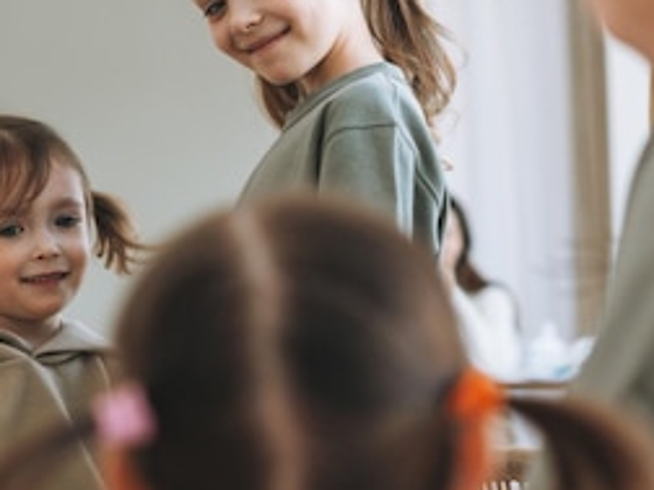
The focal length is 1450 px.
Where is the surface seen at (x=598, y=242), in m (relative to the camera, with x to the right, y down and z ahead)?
(0.33, 0.00, 1.75)

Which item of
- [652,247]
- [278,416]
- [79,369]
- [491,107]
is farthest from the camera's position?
[491,107]

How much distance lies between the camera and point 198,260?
663mm

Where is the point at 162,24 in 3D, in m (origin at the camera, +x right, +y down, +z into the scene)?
(-0.17, -0.22, 1.46)

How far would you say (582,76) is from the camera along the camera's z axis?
5.46 feet

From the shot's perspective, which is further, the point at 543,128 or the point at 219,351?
the point at 543,128

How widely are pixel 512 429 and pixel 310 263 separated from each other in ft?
3.56

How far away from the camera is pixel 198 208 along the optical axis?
1458 mm

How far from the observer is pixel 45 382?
139cm

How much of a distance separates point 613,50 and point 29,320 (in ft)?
2.35

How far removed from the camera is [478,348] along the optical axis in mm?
1707

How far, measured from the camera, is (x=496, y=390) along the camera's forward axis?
2.18 ft

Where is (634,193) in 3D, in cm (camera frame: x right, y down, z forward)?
(19, -3, 91)

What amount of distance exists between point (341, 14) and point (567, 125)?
1.60 ft

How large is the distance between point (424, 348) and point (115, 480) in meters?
0.16

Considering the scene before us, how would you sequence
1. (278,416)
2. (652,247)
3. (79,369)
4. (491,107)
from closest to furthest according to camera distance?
(278,416), (652,247), (79,369), (491,107)

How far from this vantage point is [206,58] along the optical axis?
4.74 ft

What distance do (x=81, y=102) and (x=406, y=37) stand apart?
0.34m

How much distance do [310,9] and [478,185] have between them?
53 centimetres

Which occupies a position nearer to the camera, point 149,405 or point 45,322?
point 149,405

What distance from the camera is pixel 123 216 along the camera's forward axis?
1472 mm

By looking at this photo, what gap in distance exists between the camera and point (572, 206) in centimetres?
174
